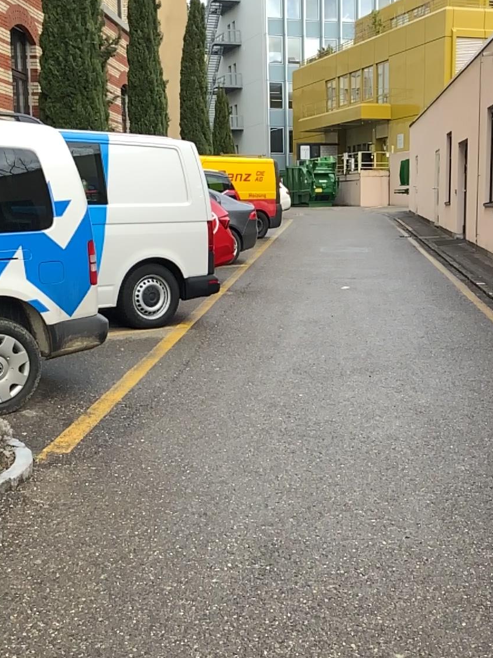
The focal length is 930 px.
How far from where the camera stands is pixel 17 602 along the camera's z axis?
3383 mm

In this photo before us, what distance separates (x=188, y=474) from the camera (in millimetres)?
4681

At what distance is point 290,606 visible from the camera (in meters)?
3.34

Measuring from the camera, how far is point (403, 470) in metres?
4.73

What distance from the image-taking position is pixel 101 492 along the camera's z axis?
4453 mm

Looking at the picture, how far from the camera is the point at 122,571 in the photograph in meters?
3.63

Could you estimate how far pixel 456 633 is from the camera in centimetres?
314

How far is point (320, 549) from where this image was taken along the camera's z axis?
3836 millimetres
